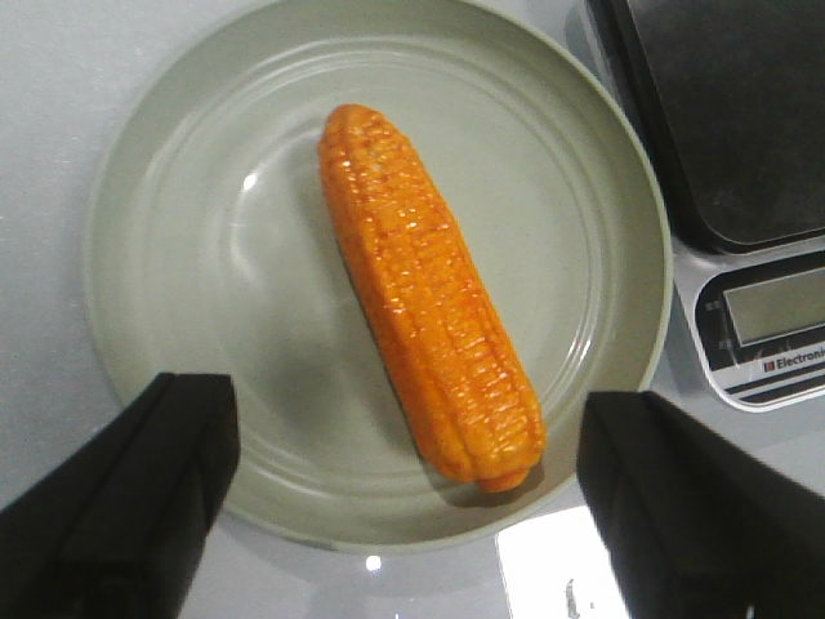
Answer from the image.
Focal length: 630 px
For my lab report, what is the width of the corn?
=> 0.04 m
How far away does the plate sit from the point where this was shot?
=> 0.22 m
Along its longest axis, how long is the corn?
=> 0.13 m
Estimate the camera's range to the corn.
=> 0.19 m
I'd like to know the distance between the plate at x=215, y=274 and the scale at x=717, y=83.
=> 0.20 m
